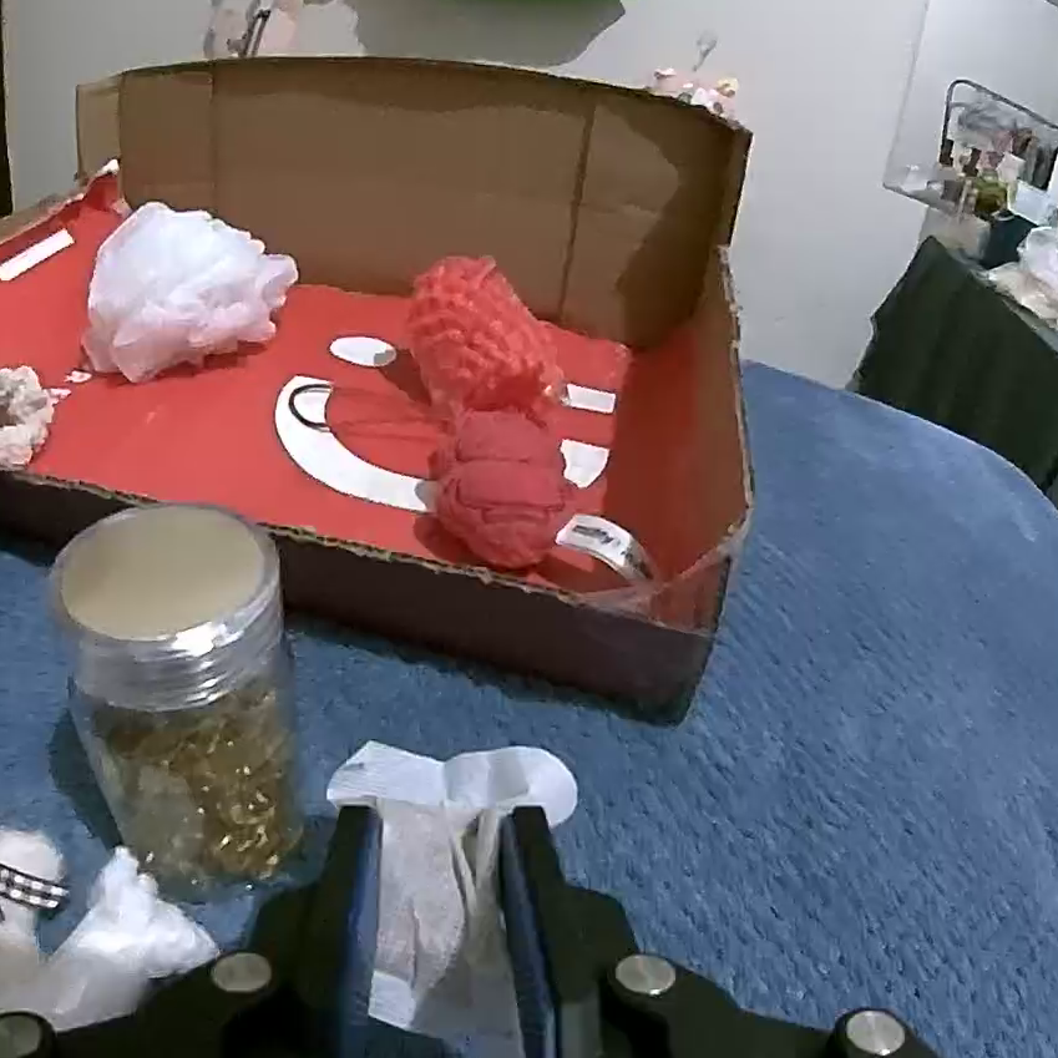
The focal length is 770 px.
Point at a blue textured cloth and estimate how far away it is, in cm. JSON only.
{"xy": [924, 793], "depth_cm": 19.2}
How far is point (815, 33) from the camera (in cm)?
79.2
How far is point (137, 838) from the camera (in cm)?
14.5
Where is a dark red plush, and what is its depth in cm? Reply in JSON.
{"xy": [501, 489], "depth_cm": 22.4}
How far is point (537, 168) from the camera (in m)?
0.330
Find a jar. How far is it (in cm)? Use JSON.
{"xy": [170, 601], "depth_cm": 11.5}
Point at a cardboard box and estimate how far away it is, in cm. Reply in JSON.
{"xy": [363, 168], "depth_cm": 35.2}
